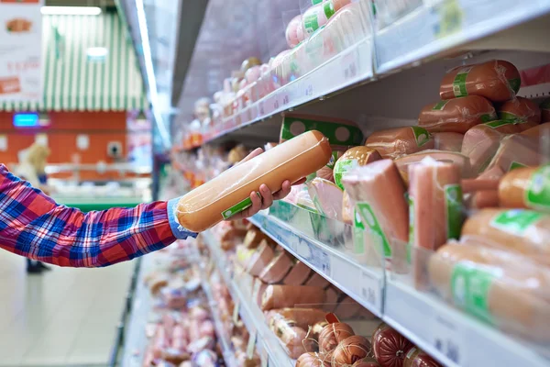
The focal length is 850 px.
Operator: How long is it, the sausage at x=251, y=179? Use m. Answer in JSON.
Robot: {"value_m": 0.281}
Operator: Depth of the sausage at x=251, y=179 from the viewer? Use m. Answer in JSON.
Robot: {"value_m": 1.414}
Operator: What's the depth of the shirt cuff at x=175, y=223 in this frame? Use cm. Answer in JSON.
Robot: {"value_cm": 160.3}
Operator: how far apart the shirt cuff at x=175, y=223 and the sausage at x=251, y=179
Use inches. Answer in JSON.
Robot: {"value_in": 10.0}
